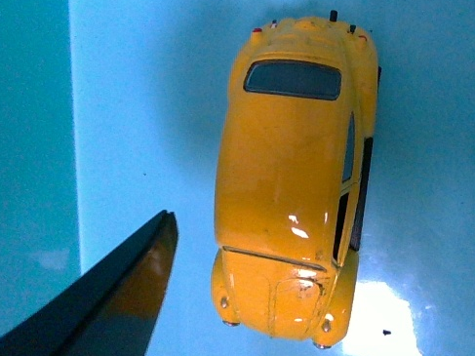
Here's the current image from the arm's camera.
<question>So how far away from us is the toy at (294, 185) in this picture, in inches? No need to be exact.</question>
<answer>That's 4 in.</answer>
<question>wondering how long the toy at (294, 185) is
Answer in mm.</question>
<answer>It measures roughly 91 mm.</answer>
